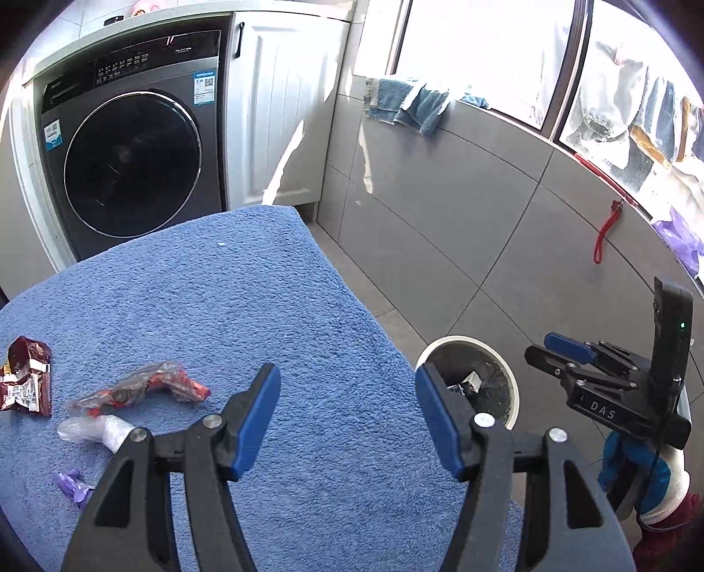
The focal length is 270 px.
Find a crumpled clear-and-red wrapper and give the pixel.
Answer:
[145,390]

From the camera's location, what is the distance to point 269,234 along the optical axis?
0.335m

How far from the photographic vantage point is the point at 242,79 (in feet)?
1.892

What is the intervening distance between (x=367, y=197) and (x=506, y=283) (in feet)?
1.743

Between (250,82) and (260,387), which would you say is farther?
(250,82)

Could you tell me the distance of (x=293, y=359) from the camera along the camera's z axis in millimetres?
229

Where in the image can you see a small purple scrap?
[73, 484]

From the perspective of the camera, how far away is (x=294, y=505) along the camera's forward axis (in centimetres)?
14.7

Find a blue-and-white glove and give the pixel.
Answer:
[660,484]

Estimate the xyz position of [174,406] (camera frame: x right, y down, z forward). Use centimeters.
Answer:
(-14.2, 9.0, 17.5)

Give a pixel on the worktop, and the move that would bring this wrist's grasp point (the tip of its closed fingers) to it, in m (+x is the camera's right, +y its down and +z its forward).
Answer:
(247,308), offset (-0.100, -0.023, 0.124)

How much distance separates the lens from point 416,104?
535 millimetres

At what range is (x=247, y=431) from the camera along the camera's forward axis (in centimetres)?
7.4

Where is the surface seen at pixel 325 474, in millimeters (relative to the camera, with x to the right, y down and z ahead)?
(-17, 130, 167)

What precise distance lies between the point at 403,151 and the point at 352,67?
40.1 cm

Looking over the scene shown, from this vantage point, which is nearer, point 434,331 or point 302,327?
point 302,327

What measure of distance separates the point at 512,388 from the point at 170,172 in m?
1.063

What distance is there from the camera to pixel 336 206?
103.8cm

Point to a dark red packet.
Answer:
(27, 383)

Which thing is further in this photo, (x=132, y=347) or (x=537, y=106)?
(x=537, y=106)

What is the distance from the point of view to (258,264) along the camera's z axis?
0.297 m

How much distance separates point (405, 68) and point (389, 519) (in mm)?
1101

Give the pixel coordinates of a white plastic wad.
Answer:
(97, 431)
